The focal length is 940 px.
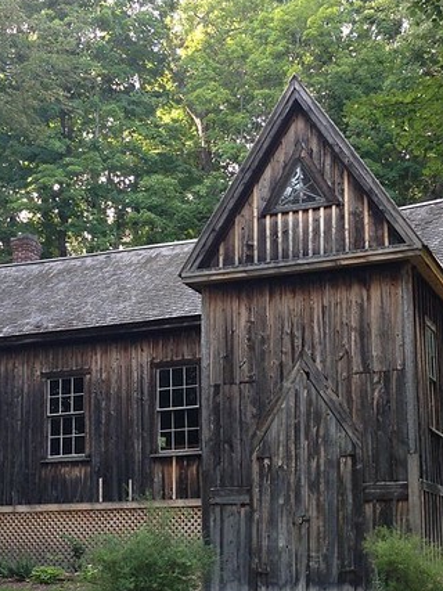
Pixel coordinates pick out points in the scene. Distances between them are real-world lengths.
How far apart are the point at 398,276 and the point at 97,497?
744 centimetres

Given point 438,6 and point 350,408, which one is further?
point 350,408

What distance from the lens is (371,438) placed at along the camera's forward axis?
14.3 m

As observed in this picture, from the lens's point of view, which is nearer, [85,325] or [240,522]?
[240,522]

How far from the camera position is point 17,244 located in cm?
2584

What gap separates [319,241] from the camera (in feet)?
50.1

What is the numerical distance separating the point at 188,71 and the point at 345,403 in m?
28.5

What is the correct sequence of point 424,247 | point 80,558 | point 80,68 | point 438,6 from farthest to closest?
1. point 80,68
2. point 80,558
3. point 424,247
4. point 438,6

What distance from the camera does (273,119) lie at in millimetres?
15936

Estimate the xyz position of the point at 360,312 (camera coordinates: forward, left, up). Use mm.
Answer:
(14865, -2193, -269)

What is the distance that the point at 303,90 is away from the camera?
15809mm

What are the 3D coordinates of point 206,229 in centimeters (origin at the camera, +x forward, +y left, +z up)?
(1596, 25, 110)

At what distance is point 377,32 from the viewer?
3751 centimetres

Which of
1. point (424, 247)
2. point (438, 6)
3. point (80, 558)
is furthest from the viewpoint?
point (80, 558)

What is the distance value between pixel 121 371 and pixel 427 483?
22.2 feet

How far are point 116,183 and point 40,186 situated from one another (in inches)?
148

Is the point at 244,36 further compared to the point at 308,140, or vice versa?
the point at 244,36

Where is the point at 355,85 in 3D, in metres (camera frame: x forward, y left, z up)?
(35.04, -4.85, 7.59)

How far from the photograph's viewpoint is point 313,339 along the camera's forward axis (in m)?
15.1

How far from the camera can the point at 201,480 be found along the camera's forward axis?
15802 mm

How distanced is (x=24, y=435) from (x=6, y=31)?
578 inches

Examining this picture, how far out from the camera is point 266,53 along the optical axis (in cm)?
3653

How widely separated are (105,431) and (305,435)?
5114mm
